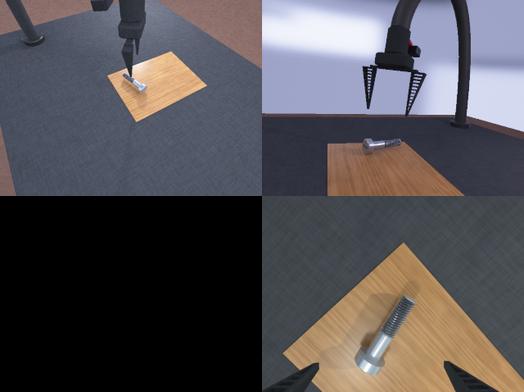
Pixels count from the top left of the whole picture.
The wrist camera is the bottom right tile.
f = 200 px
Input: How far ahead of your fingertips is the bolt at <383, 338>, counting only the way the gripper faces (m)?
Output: 0.074 metres.
